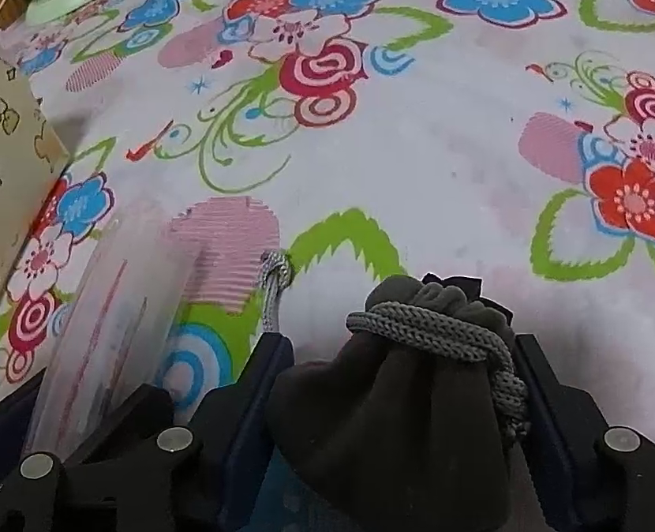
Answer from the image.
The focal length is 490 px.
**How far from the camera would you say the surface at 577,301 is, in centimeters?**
13.2

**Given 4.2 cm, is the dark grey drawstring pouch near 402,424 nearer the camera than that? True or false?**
false

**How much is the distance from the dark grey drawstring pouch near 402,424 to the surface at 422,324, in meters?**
0.020

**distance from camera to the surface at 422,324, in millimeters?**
95

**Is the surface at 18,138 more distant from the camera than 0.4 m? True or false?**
false

